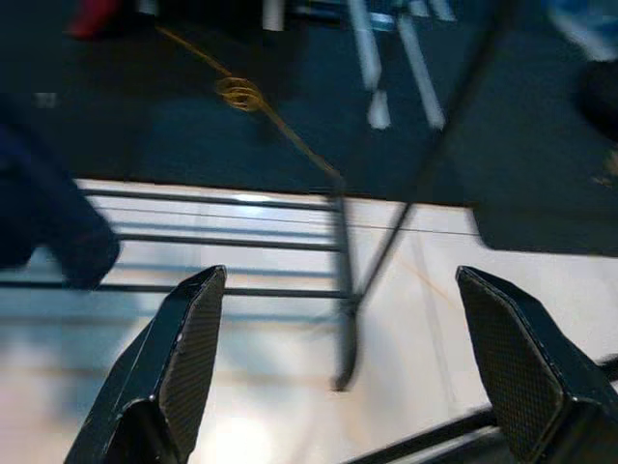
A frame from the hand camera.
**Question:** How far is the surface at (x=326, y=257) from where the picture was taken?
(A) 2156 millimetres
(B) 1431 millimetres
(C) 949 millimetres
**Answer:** (C)

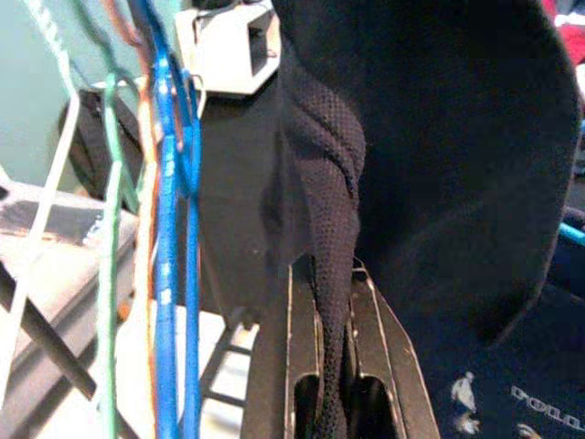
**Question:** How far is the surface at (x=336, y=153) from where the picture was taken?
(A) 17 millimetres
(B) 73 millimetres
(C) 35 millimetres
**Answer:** (B)

